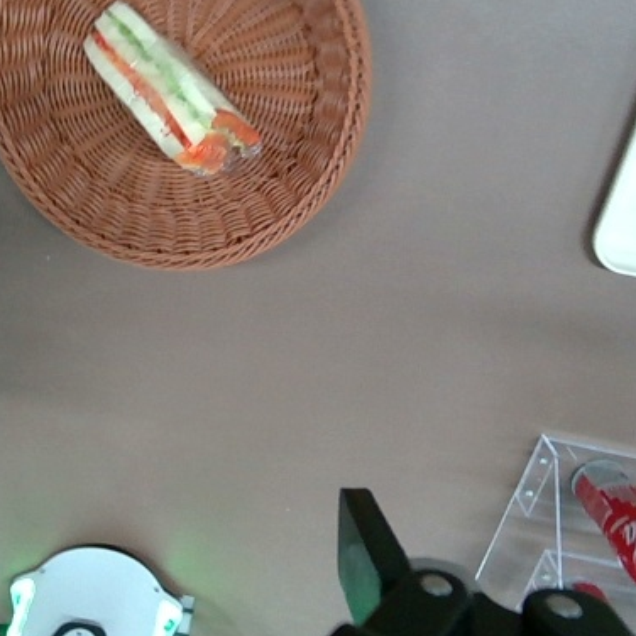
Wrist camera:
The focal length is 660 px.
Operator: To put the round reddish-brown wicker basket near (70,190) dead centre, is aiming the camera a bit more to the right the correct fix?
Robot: no
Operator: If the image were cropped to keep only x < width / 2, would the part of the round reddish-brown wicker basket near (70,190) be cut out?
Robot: no
